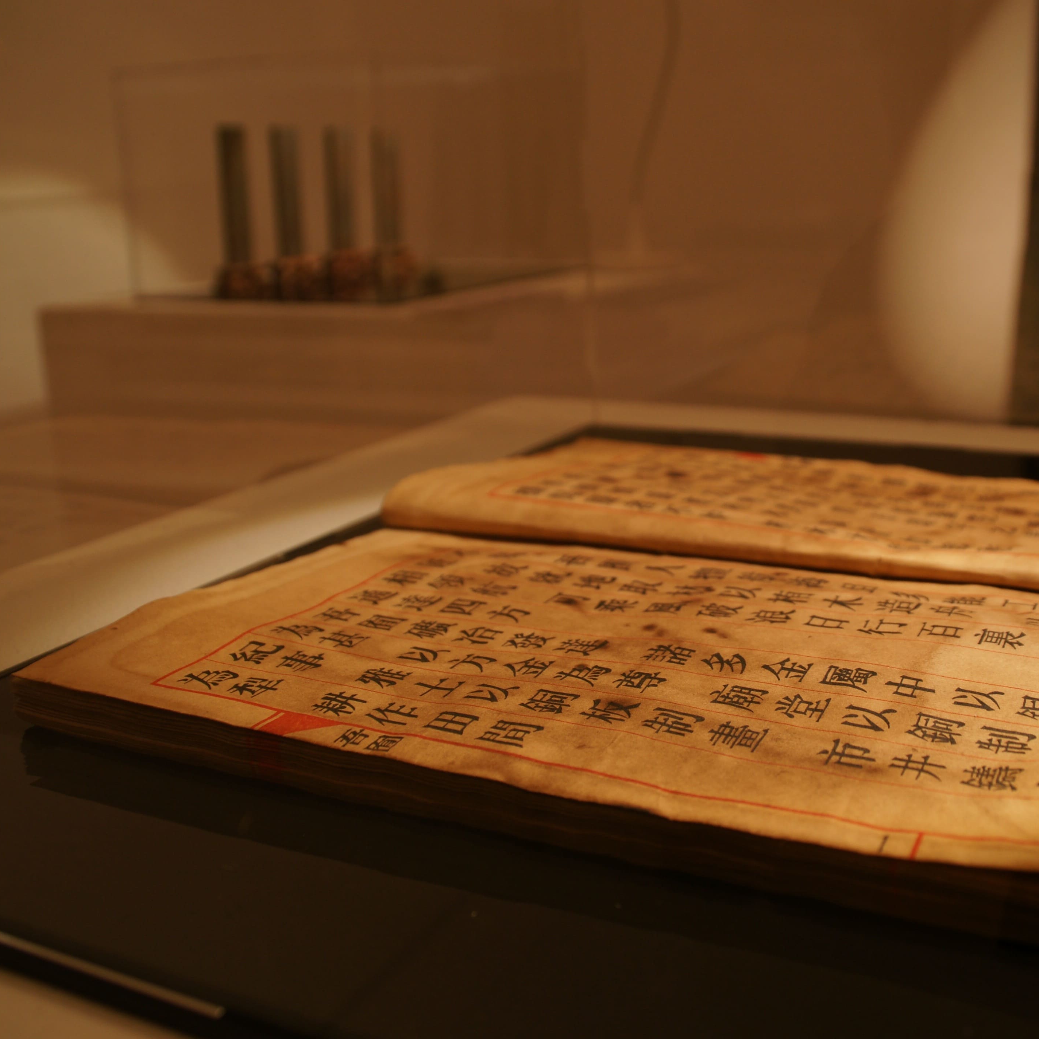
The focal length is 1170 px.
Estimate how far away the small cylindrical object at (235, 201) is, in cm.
144.9
